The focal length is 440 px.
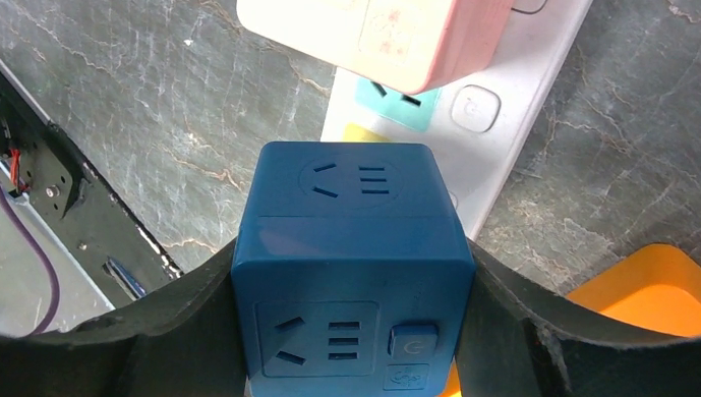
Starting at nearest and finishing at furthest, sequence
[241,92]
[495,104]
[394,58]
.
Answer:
1. [394,58]
2. [495,104]
3. [241,92]

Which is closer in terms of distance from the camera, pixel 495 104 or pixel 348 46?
pixel 348 46

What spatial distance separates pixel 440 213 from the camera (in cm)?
11.7

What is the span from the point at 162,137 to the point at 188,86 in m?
0.05

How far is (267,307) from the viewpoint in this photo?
4.31 inches

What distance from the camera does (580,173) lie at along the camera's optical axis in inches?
6.82

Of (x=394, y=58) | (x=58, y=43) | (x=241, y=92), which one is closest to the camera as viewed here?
(x=394, y=58)

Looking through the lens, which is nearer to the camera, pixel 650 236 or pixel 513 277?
pixel 513 277

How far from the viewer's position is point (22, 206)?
0.44 meters

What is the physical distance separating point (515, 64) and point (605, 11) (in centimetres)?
4.1

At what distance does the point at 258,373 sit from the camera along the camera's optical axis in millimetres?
122

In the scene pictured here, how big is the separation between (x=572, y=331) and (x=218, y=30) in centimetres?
23.3

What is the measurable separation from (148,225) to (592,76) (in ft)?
1.04

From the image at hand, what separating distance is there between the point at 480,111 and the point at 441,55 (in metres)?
0.06

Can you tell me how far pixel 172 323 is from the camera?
77 mm

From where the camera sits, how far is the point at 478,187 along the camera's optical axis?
0.546 feet

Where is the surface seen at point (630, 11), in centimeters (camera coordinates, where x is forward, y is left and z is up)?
(14.6, -9.6, 6.4)

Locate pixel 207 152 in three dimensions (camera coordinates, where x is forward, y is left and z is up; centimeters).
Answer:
(28.1, 9.1, 3.0)

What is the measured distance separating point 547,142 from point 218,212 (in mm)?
210

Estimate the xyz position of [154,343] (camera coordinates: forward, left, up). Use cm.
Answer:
(6.9, 3.0, -2.2)

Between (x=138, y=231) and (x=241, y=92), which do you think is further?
(x=138, y=231)

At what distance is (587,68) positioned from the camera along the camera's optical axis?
6.26 inches

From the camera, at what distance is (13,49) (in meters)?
0.36
